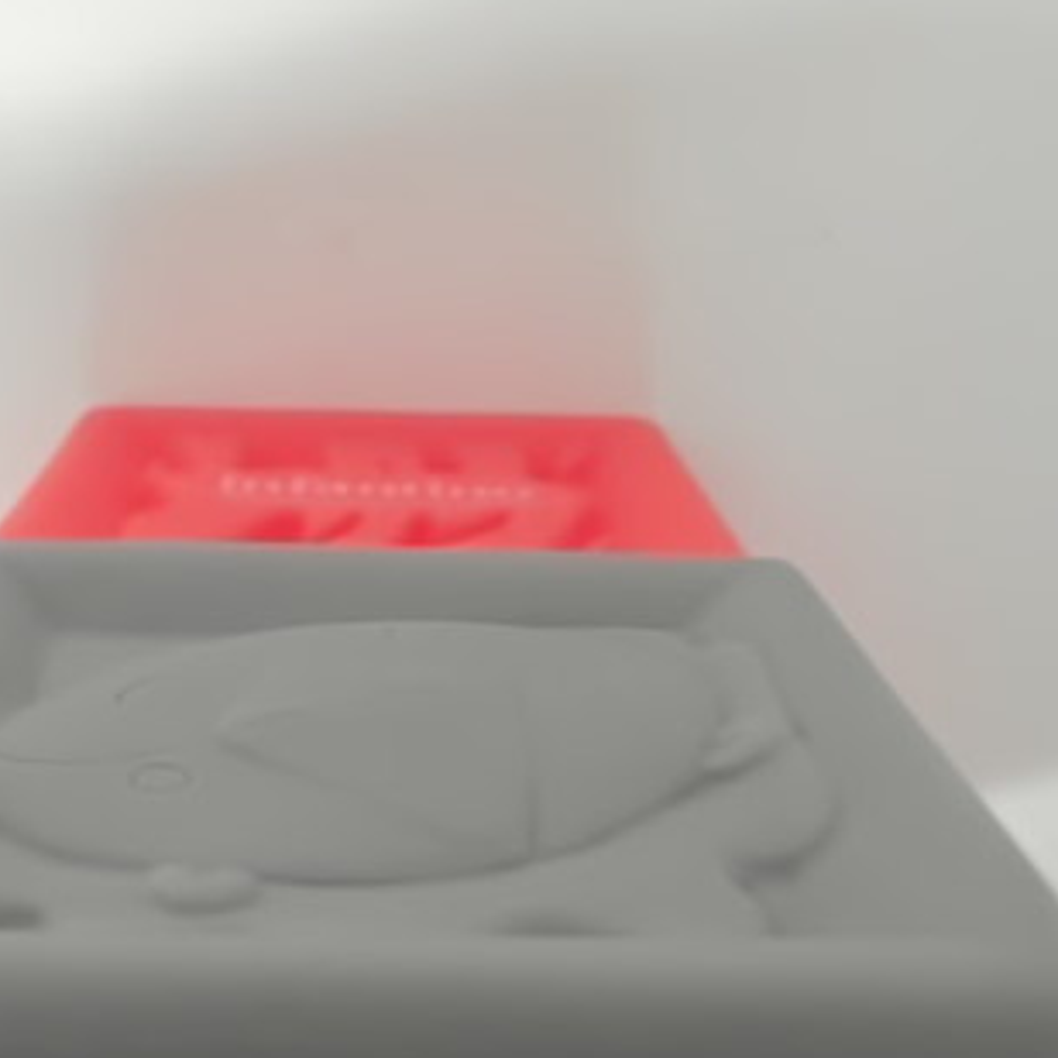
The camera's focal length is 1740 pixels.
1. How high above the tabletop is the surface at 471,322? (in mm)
0 millimeters.
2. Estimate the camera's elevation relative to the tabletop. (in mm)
162 millimeters.
